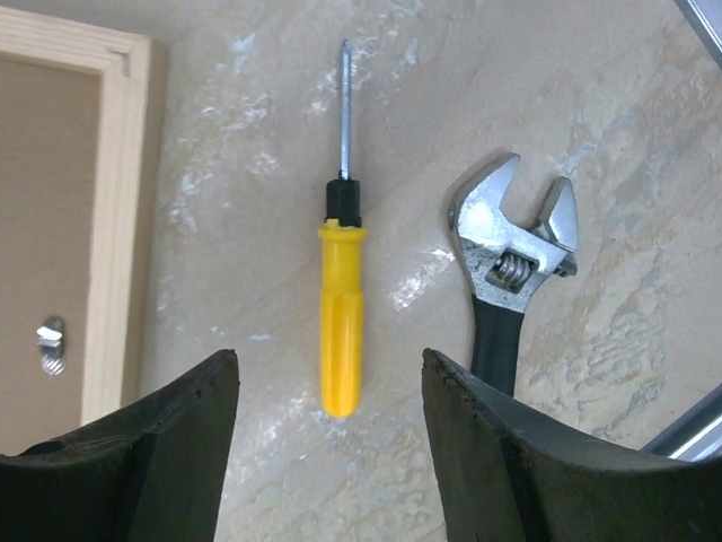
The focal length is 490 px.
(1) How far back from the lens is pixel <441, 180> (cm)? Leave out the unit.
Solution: 20.0
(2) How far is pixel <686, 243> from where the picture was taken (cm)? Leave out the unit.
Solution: 22.0
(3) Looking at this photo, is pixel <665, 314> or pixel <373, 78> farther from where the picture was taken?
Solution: pixel <665, 314>
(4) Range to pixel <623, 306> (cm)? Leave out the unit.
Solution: 22.4
